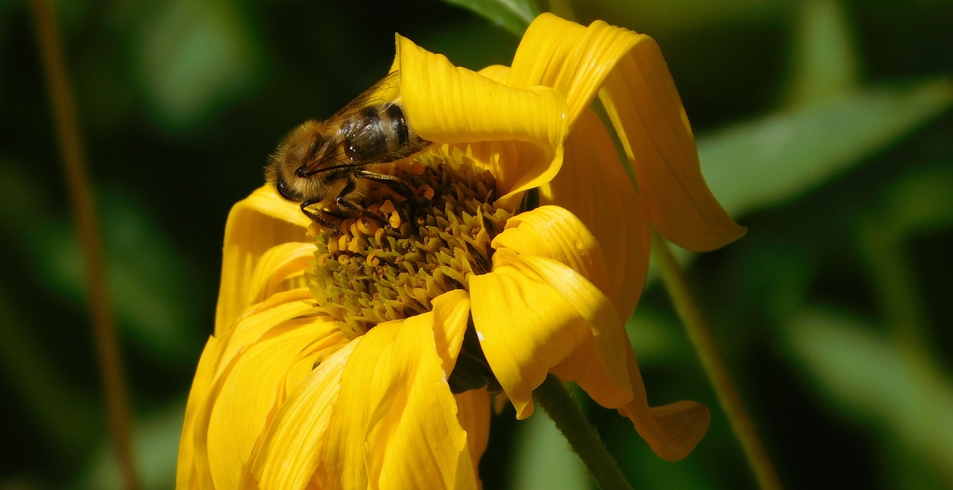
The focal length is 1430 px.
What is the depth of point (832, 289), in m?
0.168
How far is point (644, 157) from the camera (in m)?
0.109
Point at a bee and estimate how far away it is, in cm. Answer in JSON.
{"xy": [345, 155], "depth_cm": 12.2}
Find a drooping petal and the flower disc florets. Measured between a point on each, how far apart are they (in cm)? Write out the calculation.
Drooping petal: at (631, 118), depth: about 10.9 cm
Flower disc florets: at (408, 244), depth: about 11.7 cm
Offset in the image plane: about 2.0 cm
Depth offset = 11.7 - 10.9 = 0.8 cm
Straight-line distance = sqrt(offset in the image plane^2 + depth offset^2) = sqrt(2.0^2 + 0.8^2) = 2.2 cm
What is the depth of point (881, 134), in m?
0.138
